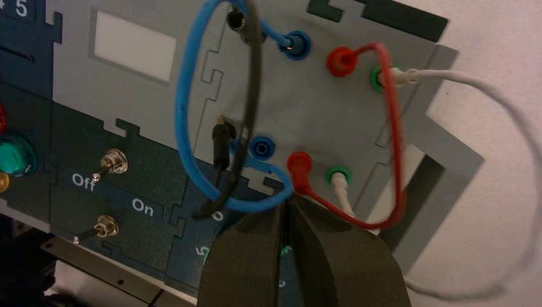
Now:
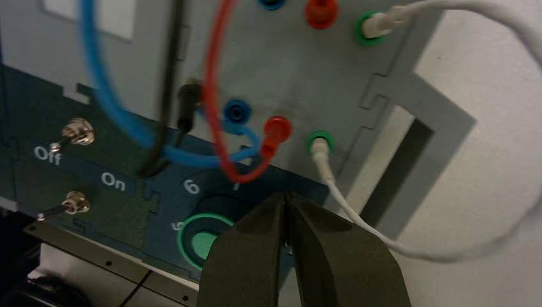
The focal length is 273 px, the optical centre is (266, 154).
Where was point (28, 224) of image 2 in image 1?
[45, 241]
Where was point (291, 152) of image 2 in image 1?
[311, 184]
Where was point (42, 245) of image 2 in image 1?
[57, 262]
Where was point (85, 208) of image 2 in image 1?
[115, 232]
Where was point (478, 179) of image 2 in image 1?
[489, 208]
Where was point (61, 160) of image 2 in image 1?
[94, 187]
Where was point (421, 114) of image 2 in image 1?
[432, 152]
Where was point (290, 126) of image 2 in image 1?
[311, 161]
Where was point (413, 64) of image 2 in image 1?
[425, 110]
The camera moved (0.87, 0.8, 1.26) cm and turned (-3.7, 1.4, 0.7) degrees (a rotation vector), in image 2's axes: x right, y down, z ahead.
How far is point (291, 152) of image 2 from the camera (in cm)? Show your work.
In image 1: (311, 184)
Lens distortion: small
Corrected for the turn = (311, 184) rotated by (3.7, -1.4, -0.7) degrees = (304, 166)
Shift in y = 166 - 152 = 14 px
Pixels from centre = 166 - 154 = 12 px
Depth = (focal length · move down - pixels from centre · move ahead) / shift = (273 · 0.8 - 12 · 1.26) / 14 = (218.4 - 15.12) / 14 = 203.28 / 14 = 14.5 cm
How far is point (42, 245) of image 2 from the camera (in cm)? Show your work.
In image 1: (57, 262)
Lens distortion: small
Corrected for the turn = (57, 262) rotated by (3.7, -1.4, -0.7) degrees = (53, 246)
Shift in x = 53 - 42 = 11 px
Pixels from centre = 53 - 266 = -213 px
Depth = (focal length · move right - pixels from centre · move ahead) / shift = (273 · 0.87 - (-213) · 1.26) / 11 = (237.51 - (-268.38)) / 11 = 505.89 / 11 = 46.0 cm
